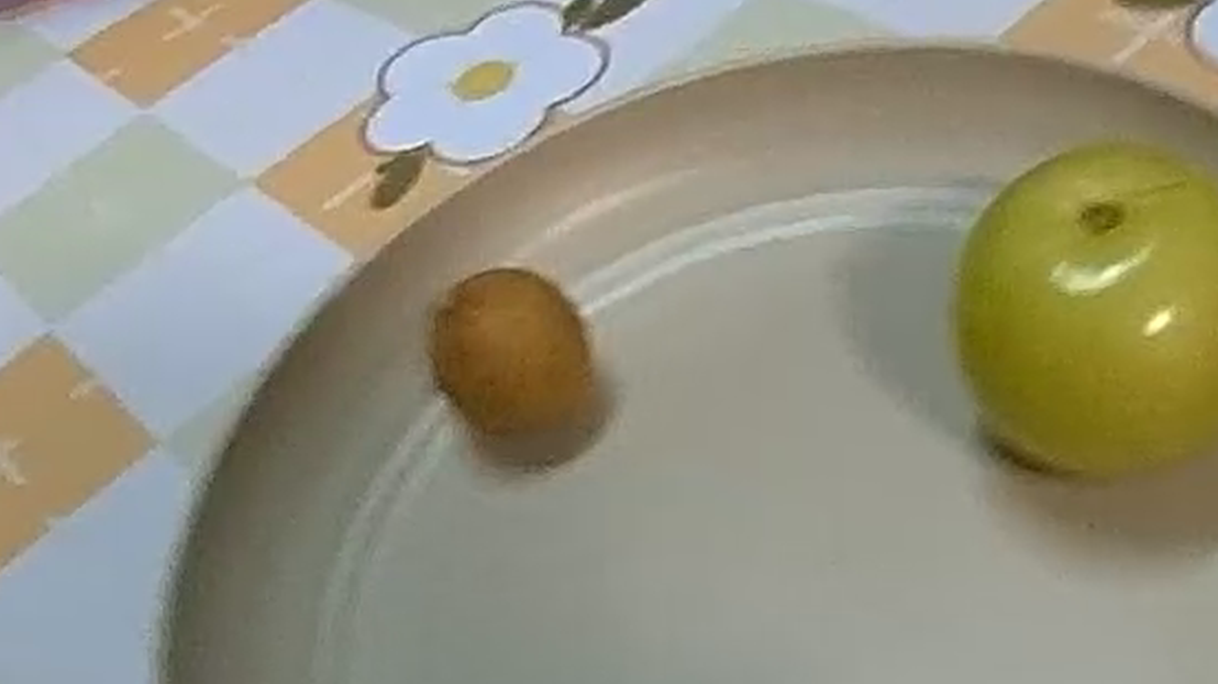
Query: Told to pick the object farther right in the photo, which should the robot choose: the yellow-green fruit at x=1115, y=309 or the small brown fruit at x=508, y=357?
Result: the yellow-green fruit
Query: If a finger tracing straight across the picture must touch the yellow-green fruit at x=1115, y=309 before the small brown fruit at x=508, y=357, does it start from the right or left?
Result: right
